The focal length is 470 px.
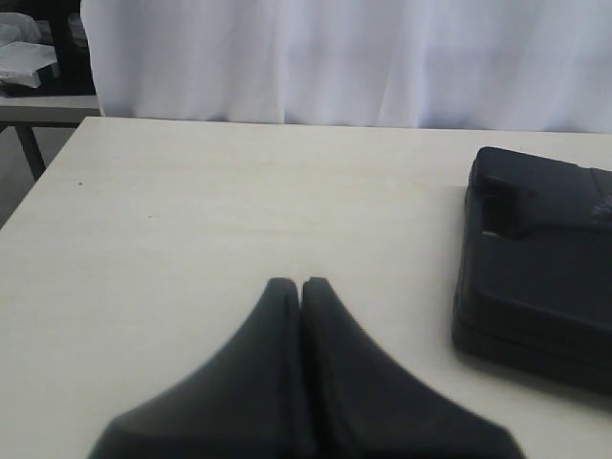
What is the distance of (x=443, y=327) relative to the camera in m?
0.373

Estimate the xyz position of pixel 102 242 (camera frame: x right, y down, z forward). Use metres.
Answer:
(-0.185, 0.031, 0.434)

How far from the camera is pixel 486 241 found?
0.372 metres

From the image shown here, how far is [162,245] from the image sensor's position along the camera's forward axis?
0.437 m

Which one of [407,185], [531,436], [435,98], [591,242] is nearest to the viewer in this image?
[531,436]

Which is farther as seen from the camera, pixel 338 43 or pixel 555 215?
pixel 338 43

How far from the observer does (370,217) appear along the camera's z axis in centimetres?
49.6

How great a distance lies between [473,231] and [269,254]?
0.180 metres

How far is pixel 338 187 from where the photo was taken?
21.43 inches

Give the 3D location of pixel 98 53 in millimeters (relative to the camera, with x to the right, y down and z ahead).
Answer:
(-267, -202, 619)

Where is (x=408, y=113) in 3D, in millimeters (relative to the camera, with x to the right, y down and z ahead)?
(151, -138, 683)

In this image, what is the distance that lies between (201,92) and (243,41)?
3.71 inches

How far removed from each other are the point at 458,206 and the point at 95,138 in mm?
457

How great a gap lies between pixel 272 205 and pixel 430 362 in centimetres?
23.6

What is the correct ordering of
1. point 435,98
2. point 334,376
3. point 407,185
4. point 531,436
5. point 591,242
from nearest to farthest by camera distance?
point 334,376 → point 531,436 → point 591,242 → point 407,185 → point 435,98

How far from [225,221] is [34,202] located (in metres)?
0.193

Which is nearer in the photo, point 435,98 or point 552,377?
point 552,377

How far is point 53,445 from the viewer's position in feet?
0.909

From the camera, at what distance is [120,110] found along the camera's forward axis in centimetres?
66.9

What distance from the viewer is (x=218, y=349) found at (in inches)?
13.44

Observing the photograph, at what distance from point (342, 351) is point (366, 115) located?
63.4cm

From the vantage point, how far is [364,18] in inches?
23.78

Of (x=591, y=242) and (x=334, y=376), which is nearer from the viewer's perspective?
(x=334, y=376)
